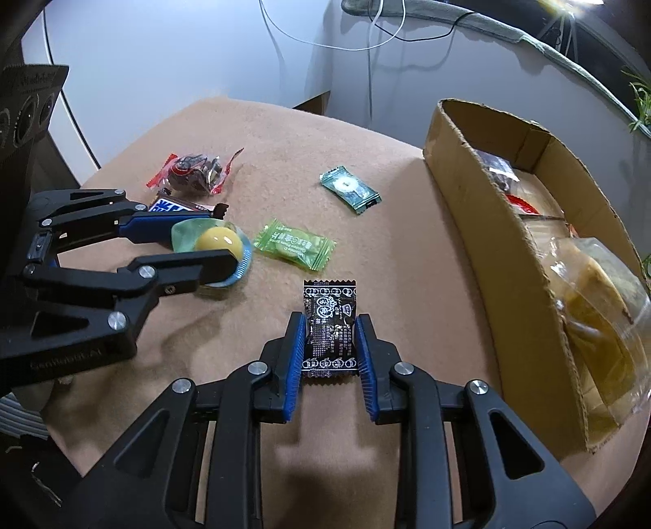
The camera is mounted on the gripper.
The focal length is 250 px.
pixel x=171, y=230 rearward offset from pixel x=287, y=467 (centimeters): 3.5
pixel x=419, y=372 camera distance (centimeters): 7.4
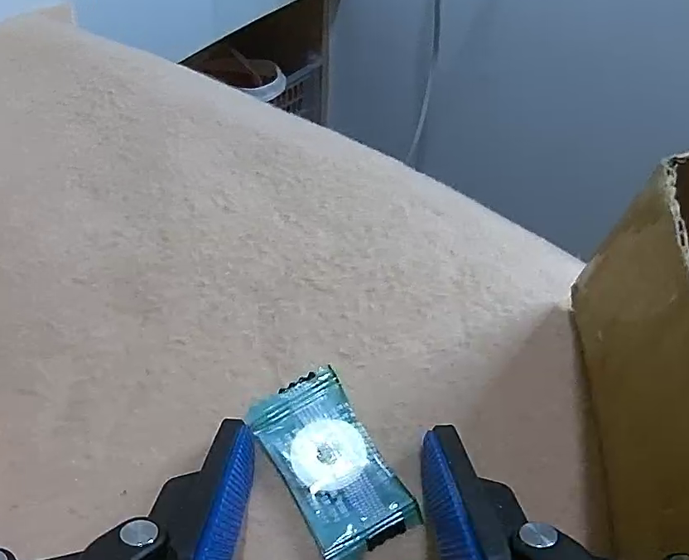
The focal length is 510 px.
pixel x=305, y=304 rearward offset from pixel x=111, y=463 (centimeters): 3.0
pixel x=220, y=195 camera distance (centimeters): 16.7
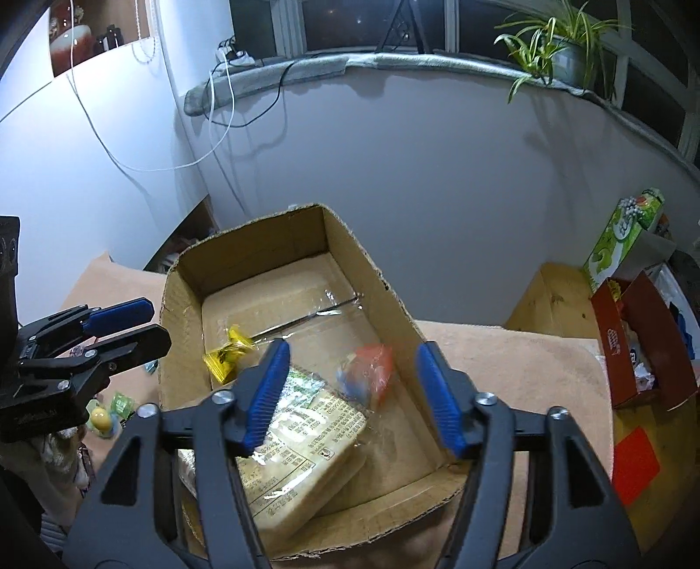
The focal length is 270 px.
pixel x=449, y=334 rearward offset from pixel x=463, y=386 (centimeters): 14.3
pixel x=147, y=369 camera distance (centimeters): 20.8
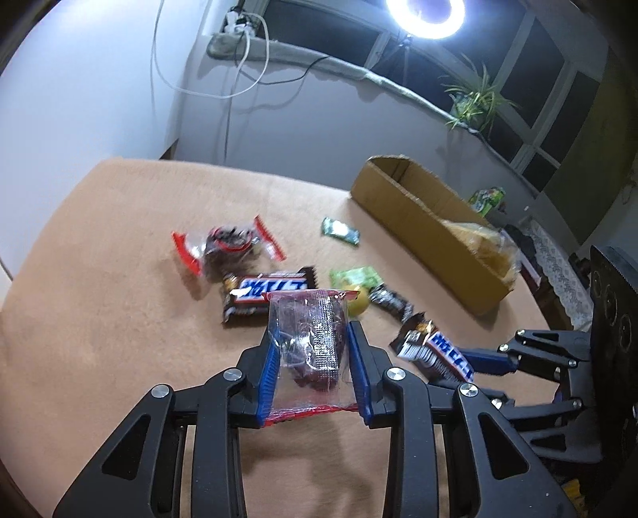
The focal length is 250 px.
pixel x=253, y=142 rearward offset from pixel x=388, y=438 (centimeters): 49.9
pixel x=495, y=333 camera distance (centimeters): 26.1
